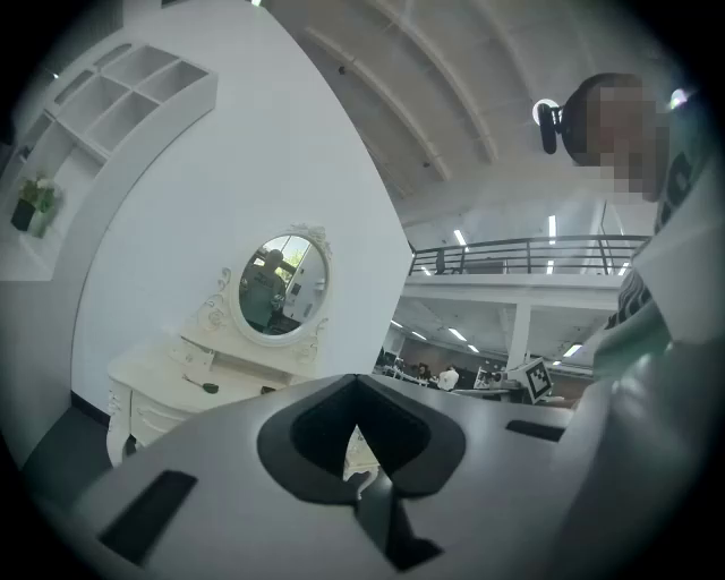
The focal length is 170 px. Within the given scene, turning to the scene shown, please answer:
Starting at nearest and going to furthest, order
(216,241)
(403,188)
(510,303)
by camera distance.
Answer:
1. (216,241)
2. (510,303)
3. (403,188)

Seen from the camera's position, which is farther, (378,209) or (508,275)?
(508,275)

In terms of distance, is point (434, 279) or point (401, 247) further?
point (434, 279)

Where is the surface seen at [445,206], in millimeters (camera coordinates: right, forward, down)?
(2361, 4200, -2317)

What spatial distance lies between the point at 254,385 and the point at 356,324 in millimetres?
720

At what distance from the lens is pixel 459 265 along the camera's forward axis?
3.555m

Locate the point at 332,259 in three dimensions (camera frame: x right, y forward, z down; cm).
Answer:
(-17.0, 101.2, -18.1)

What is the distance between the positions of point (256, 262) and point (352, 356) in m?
0.860

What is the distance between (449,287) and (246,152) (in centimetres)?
355.8

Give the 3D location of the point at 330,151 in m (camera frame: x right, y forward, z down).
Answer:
(-0.212, 0.991, -0.968)

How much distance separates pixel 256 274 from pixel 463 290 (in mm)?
3272

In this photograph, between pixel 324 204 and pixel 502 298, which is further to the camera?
pixel 502 298

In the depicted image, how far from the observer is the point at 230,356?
68.9 centimetres

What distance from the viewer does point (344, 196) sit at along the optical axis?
1072mm

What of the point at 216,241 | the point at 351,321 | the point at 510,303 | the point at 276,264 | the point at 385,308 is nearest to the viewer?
the point at 216,241

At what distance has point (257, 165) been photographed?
2.380 feet

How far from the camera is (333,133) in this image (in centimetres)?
100.3

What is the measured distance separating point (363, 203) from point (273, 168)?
64.6 centimetres

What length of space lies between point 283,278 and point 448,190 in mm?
5117

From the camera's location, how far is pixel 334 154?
1.015 m

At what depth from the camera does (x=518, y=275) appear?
226.0 centimetres

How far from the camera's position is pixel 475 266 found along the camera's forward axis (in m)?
3.123

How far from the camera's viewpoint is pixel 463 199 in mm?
3918
